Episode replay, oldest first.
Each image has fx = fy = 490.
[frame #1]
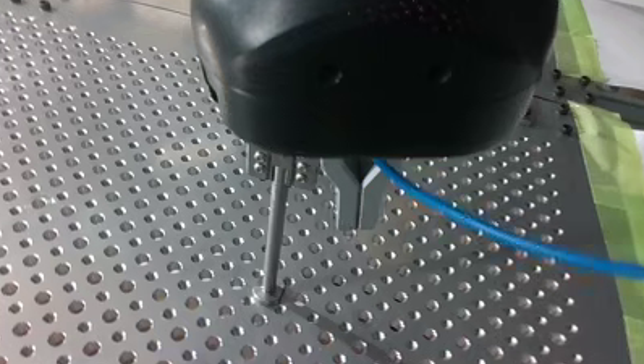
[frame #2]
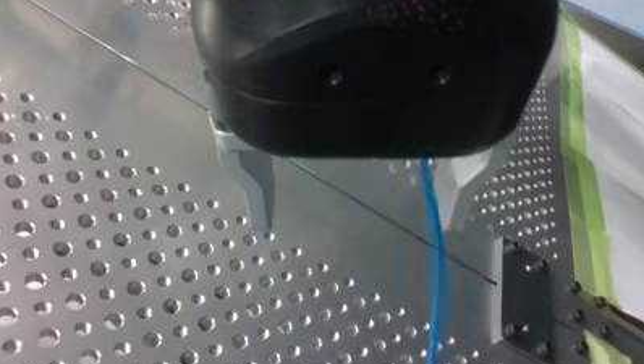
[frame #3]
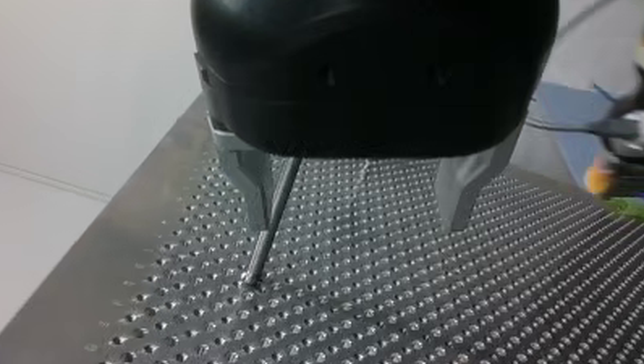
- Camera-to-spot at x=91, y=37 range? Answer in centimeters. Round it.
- about 123 cm
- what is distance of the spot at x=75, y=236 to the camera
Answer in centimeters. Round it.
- about 130 cm
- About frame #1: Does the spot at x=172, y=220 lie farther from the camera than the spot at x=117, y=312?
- yep
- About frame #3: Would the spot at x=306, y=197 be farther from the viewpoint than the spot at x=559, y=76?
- nope
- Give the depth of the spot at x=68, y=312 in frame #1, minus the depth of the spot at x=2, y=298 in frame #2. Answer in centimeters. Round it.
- 5 cm
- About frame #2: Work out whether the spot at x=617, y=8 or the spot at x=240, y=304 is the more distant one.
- the spot at x=617, y=8
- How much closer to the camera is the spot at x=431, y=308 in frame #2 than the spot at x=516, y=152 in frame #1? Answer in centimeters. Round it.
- 8 cm
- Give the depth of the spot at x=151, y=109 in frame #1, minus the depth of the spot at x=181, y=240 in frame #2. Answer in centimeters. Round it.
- 12 cm
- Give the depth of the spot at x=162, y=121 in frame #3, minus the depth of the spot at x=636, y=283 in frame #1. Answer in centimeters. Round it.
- 99 cm
